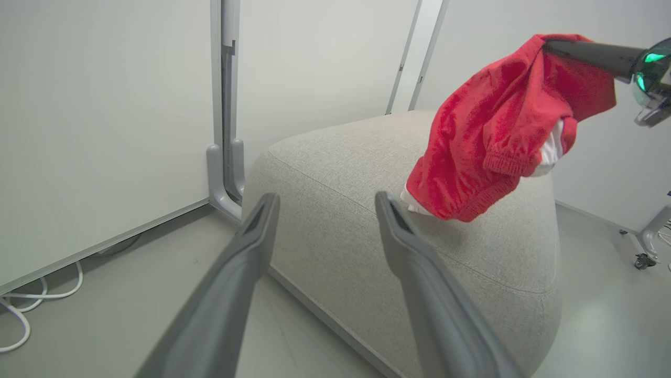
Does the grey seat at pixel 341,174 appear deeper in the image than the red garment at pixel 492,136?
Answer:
yes
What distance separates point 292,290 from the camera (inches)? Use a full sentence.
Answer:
Point 292,290 appears at a camera distance of 21.6 inches.
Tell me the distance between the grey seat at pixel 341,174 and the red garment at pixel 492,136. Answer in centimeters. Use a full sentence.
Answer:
From the grey seat at pixel 341,174 to the red garment at pixel 492,136 it is 24.8 centimeters.
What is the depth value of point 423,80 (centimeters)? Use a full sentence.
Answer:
Point 423,80 has a depth from the camera of 139.7 centimeters.
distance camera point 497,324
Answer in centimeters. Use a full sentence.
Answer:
Measured from the camera, point 497,324 is 28.9 centimeters away.
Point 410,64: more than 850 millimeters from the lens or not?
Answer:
yes
